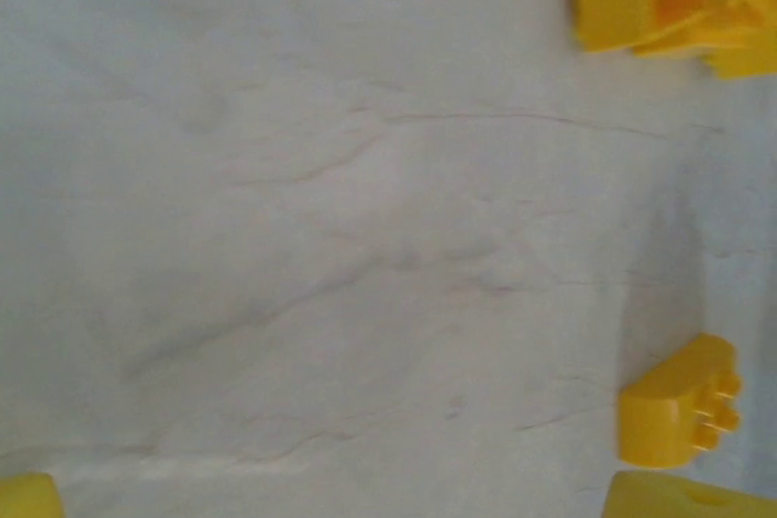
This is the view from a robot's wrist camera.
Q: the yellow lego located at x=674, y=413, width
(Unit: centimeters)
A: ~3.7 cm
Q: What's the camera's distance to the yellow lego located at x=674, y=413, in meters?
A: ~0.200 m
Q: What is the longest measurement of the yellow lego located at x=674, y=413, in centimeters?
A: ~5.5 cm
